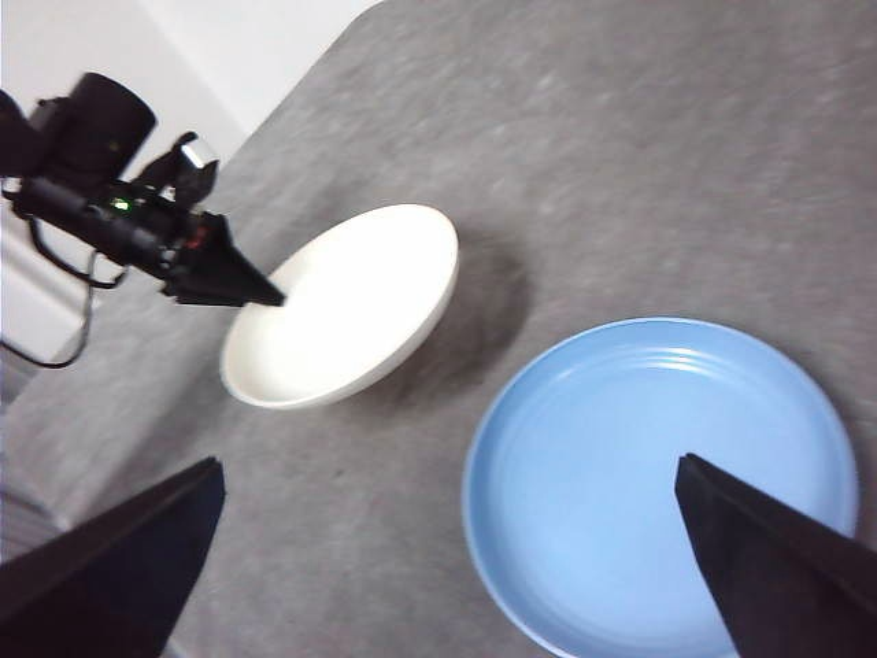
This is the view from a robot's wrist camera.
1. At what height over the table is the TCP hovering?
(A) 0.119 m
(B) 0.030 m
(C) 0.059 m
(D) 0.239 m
D
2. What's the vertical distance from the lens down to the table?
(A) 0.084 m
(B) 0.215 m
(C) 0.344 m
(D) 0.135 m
C
